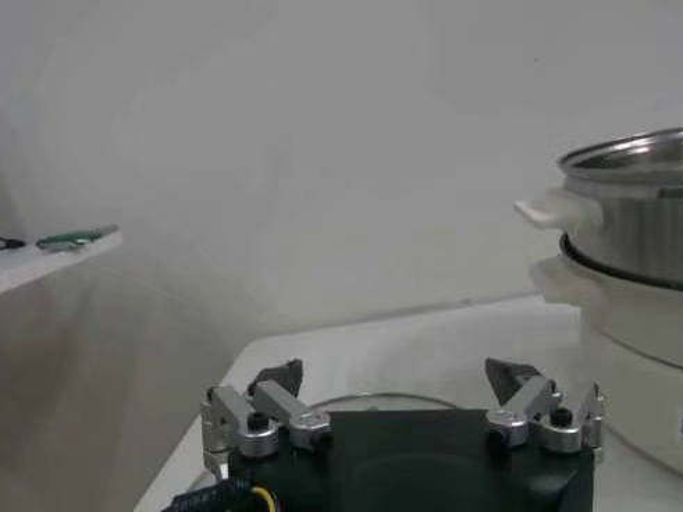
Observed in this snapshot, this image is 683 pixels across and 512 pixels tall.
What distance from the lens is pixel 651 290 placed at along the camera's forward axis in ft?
0.87

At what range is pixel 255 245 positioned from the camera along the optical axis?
69.3 cm

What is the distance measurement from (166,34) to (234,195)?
229 millimetres

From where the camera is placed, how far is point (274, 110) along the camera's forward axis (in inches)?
25.13

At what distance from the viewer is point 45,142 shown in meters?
0.69

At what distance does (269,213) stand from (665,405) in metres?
0.53

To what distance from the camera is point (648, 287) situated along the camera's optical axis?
26.6 centimetres

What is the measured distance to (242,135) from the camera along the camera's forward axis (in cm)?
65.2

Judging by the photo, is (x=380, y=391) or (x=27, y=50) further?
(x=27, y=50)

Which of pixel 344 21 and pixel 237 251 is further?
pixel 237 251

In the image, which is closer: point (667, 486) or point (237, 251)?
point (667, 486)

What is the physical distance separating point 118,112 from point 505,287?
0.61m

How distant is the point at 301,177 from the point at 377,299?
21.4 centimetres

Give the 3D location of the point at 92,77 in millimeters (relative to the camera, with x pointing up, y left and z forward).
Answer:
(247, 343, 654)

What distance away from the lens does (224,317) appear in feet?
2.40

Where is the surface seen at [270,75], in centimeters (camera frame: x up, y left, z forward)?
(24.3, 9.5, 62.6)

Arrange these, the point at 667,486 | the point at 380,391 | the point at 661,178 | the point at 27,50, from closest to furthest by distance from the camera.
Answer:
the point at 661,178 → the point at 667,486 → the point at 380,391 → the point at 27,50

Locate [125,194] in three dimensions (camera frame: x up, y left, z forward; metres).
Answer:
(0.091, 0.316, 0.694)

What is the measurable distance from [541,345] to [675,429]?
9.53 inches

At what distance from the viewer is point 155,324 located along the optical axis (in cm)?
74.7

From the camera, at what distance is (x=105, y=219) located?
70.8 centimetres

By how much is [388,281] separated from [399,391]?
22.5 cm

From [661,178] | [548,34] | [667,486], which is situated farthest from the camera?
[548,34]
